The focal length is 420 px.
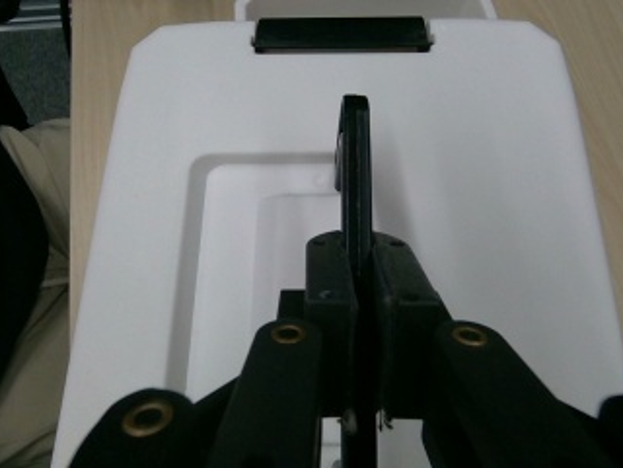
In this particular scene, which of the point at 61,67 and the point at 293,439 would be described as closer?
the point at 293,439

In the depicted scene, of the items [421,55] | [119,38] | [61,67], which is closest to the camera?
[421,55]

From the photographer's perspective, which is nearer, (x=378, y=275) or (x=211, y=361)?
(x=378, y=275)

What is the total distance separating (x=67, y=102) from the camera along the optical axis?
3.813ft

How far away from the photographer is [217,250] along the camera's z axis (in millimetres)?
141

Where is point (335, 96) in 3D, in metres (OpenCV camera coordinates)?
(0.009, -0.050, 0.154)

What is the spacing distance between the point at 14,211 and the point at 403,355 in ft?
1.56

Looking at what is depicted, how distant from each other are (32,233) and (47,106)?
0.92m

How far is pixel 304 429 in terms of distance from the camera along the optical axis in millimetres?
51

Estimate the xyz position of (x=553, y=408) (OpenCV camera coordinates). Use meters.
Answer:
(0.031, 0.022, 0.053)

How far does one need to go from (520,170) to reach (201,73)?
120mm

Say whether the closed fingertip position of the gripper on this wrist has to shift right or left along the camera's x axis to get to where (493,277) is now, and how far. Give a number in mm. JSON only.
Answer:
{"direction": "right", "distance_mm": 43}

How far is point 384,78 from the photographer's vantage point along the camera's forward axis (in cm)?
15.5

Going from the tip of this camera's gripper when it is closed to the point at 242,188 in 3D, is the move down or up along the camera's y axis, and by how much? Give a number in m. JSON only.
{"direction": "up", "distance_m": 0.023}

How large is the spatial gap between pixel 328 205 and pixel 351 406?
72 millimetres

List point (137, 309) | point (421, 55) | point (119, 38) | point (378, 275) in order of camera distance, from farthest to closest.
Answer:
1. point (119, 38)
2. point (421, 55)
3. point (137, 309)
4. point (378, 275)

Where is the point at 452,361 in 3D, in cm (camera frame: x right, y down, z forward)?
(2.1, 1.9, 6.3)

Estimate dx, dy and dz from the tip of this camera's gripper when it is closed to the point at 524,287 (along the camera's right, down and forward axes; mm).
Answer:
(50, 8, 4)

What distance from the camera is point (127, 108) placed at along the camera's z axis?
0.531 ft

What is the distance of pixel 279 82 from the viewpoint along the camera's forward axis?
160 millimetres

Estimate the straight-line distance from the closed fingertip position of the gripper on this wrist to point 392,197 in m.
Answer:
0.03

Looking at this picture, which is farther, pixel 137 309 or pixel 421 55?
pixel 421 55

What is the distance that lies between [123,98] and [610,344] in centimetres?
17.8

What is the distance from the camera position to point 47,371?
408 mm

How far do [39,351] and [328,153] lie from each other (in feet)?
1.35

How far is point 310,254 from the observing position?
9.3 cm

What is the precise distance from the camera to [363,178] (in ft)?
0.32
